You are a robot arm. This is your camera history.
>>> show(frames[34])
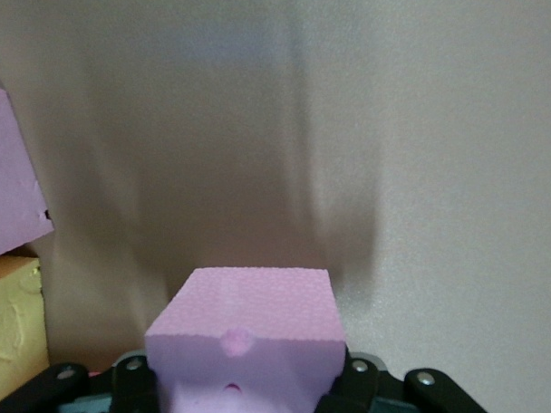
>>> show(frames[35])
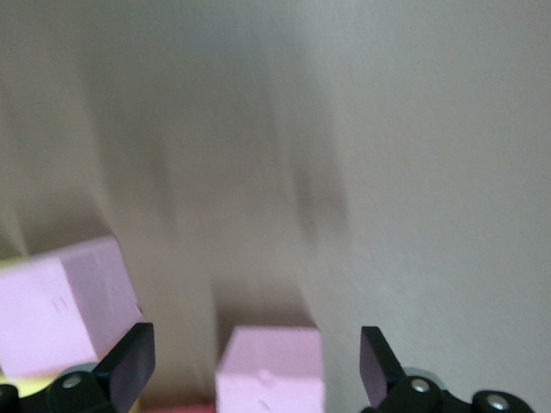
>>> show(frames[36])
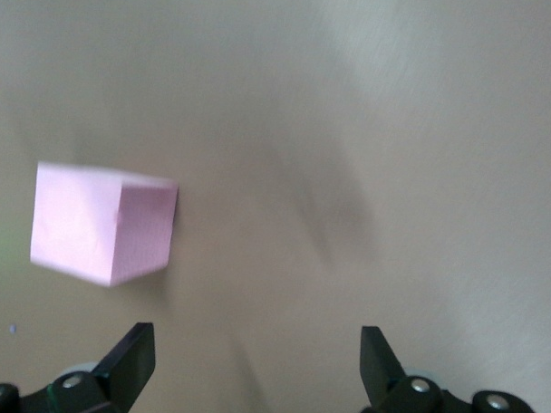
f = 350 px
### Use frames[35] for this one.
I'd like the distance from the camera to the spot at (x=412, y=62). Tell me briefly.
Roughly 22.2 cm from the viewpoint.

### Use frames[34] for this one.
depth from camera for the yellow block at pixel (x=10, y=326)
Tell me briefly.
Depth: 14.9 cm.

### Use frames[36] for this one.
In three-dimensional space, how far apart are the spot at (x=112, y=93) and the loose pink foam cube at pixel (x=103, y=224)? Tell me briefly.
Just about 11.9 cm.

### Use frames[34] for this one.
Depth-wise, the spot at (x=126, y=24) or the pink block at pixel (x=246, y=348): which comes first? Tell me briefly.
the pink block at pixel (x=246, y=348)

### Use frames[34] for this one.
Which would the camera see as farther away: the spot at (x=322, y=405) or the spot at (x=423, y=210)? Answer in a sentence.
That would be the spot at (x=423, y=210).

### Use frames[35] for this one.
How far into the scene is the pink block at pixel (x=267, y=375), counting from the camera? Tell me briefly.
Roughly 19.0 cm from the viewpoint.

